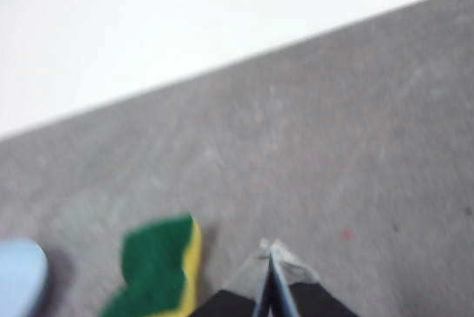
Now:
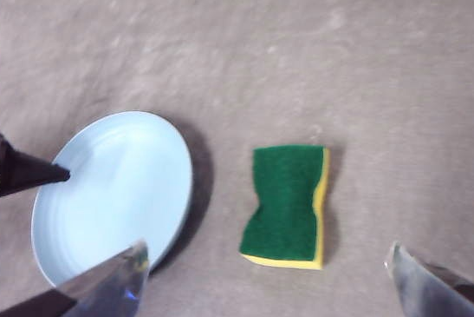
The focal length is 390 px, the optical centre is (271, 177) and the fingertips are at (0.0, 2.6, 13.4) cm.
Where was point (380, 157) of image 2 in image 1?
[249, 226]
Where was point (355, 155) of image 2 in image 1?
[227, 231]
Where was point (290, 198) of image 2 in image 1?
[157, 262]
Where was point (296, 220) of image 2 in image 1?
[161, 278]
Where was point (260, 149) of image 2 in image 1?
[129, 234]
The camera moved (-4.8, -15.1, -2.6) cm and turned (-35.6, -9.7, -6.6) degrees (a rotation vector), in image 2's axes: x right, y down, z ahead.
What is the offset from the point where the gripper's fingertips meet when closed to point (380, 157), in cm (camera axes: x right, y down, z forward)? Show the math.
Match in image 1: (249, 226)
Lens distortion: small
With the camera's turn undone = (249, 226) rotated by (35.6, 9.7, 6.6) degrees = (328, -34)
Disparity in y = -34 - 157 = -191 px
Pixels from centre = -34 - 177 = -211 px
Depth = (focal length * move down - pixels from centre * move ahead) / disparity = (390 * (-15.1) - (-211) * (-2.6)) / (-191) = (-5889 - 548.6) / (-191) = -6437.6 / (-191) = 33.7 cm
Right of the camera = (x - centre x) * depth / focal length = (380 - 271) * 33.7 / 390 = 9.4 cm
Down from the camera = (y - centre y) * depth / focal length = (157 - 177) * 33.7 / 390 = -1.7 cm
From the fingertips = (right, down, depth) - fingertips = (9.4, -1.7, 33.7) - (0.0, 2.6, 13.4) = (9.4, -4.3, 20.3) cm
Would the fingertips close on that exact spot? no
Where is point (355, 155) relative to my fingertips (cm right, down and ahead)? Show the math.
Match in image 1: (227, 231)
Lens distortion: small
With the camera's turn undone = (227, 231) rotated by (35.6, 9.7, 6.6) degrees = (303, -30)
Disparity in y = -30 - 155 = -185 px
Pixels from centre = -30 - 177 = -207 px
Depth = (focal length * move down - pixels from centre * move ahead) / disparity = (390 * (-15.1) - (-207) * (-2.6)) / (-185) = (-5889 - 538.2) / (-185) = -6427.2 / (-185) = 34.7 cm
Right of the camera = (x - centre x) * depth / focal length = (355 - 271) * 34.7 / 390 = 7.5 cm
Down from the camera = (y - centre y) * depth / focal length = (155 - 177) * 34.7 / 390 = -2.0 cm
From the fingertips = (right, down, depth) - fingertips = (7.5, -2.0, 34.7) - (0.0, 2.6, 13.4) = (7.5, -4.6, 21.3) cm
Would the fingertips close on that exact spot? no
